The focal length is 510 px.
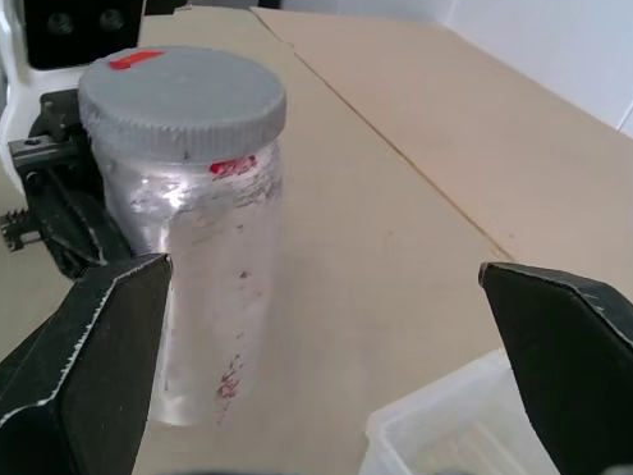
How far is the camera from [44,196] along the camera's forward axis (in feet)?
0.531

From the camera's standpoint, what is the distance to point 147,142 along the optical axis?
0.416ft

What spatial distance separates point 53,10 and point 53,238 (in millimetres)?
74

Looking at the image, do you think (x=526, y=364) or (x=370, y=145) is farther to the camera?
(x=370, y=145)

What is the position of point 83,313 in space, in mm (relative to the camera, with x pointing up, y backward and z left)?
(-10, -68, 32)

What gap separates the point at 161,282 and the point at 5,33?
124mm

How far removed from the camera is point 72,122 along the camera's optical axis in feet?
0.542

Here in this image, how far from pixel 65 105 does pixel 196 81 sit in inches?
2.20

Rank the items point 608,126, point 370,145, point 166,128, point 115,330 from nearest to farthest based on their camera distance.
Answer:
point 115,330
point 166,128
point 370,145
point 608,126

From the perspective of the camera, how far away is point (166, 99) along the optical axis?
5.41 inches

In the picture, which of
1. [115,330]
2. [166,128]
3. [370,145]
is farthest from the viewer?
[370,145]

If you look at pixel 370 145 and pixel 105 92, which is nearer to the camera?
pixel 105 92

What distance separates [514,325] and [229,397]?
15.3cm

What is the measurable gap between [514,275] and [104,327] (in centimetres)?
7.0

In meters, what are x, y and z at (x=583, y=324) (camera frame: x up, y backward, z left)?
(-0.012, -0.074, -0.038)

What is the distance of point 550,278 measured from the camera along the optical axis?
0.083 metres

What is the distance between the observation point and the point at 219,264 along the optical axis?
15.4 centimetres

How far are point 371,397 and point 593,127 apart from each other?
0.650 meters

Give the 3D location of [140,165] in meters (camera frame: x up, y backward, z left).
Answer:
(0.019, -0.131, 0.047)

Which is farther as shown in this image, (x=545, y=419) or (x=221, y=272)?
(x=221, y=272)

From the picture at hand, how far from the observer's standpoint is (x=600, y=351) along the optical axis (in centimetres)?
7.1

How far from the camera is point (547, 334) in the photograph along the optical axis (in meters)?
0.083

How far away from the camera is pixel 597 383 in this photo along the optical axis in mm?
72
